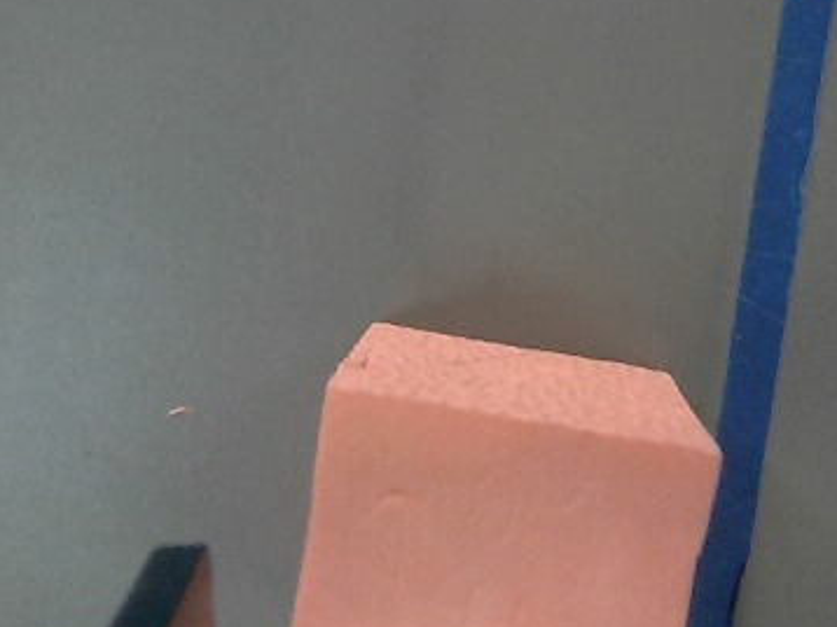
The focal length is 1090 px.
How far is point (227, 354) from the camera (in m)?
0.217
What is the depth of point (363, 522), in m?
0.155
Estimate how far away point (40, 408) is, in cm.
21.9
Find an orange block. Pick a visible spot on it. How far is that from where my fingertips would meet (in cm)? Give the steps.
Where the fingertips would meet: at (532, 566), depth ≈ 16.0 cm
Orange block: at (510, 499), depth ≈ 15.4 cm
Forward = object depth − fingertip depth = 15.4 − 16.0 = -0.6 cm
Right of the fingertips ≈ -0.3 cm
Down from the fingertips ≈ -1.2 cm
Straight-line distance = √(forward² + right² + down²) = √((-0.6)² + (-0.3)² + (-1.2)²) = 1.4 cm
